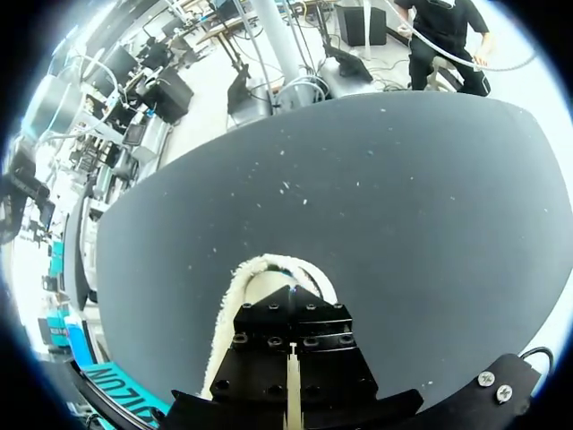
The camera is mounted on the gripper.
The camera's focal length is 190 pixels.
The point at column 380, row 313: more than 0.055 metres from the lens or not?
(a) No (b) Yes
(b) Yes

The point at column 151, row 320 is how far from the camera?
(a) 1.597 metres (b) 0.379 metres (c) 0.184 metres (d) 0.778 metres
(c) 0.184 metres

Judging from the image, how far is the point at column 192, row 245 from the point at column 389, row 249?
(a) 0.194 metres (b) 0.090 metres (c) 0.418 metres (d) 0.900 metres
(a) 0.194 metres

How far away does the point at column 384, row 118 sit from the point where this was shot?
(a) 0.115 metres (b) 0.164 metres
(b) 0.164 metres

